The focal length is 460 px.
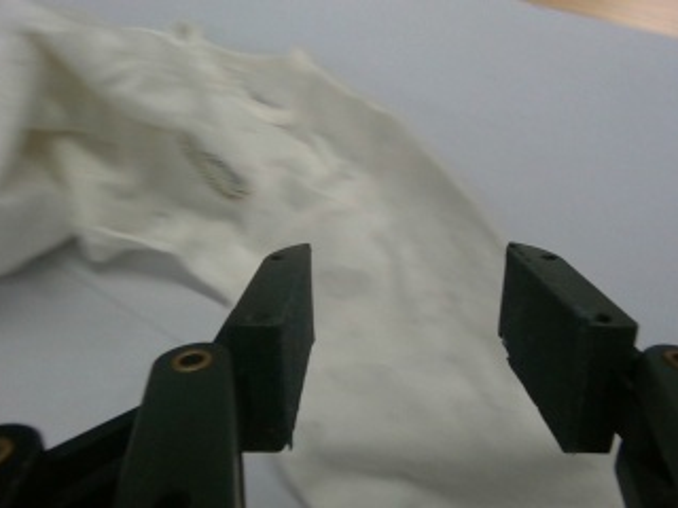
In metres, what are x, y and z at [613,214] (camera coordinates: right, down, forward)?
(0.124, -0.018, 0.200)

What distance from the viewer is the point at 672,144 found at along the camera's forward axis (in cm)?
22.0

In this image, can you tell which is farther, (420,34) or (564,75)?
(420,34)

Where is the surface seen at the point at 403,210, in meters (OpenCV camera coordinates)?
(0.030, -0.020, 0.211)

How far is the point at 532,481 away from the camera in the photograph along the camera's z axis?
14.4cm

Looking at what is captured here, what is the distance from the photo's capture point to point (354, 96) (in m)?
0.253

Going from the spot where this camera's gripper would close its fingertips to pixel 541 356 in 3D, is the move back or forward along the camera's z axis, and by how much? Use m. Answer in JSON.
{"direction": "back", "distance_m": 0.028}

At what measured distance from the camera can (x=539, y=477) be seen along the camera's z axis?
0.475 feet

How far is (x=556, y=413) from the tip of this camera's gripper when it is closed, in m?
0.045

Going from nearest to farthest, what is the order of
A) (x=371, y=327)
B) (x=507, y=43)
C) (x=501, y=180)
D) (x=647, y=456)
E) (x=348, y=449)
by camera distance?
1. (x=647, y=456)
2. (x=348, y=449)
3. (x=371, y=327)
4. (x=501, y=180)
5. (x=507, y=43)

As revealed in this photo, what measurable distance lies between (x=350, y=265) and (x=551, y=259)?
0.370 ft

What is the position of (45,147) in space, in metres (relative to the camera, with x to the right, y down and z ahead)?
(-0.116, -0.043, 0.188)

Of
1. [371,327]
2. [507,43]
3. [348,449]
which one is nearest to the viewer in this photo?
[348,449]

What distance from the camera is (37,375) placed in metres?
0.183

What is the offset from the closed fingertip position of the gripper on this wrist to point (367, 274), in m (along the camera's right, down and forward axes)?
(-0.003, 0.000, 0.083)

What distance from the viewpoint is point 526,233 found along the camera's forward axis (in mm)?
199

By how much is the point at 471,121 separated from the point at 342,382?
0.505 ft

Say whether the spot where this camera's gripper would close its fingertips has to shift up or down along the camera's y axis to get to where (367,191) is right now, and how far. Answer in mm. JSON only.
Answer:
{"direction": "up", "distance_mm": 38}

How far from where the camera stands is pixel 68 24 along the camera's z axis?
0.591 feet

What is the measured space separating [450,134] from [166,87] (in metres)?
0.137

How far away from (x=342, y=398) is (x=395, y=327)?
0.114ft

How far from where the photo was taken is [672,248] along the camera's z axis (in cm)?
18.8

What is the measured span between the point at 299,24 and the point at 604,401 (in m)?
0.299

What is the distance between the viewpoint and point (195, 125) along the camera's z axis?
0.683 ft

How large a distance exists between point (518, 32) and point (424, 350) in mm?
222

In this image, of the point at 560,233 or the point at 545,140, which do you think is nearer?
the point at 560,233

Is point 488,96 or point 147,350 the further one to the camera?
point 488,96
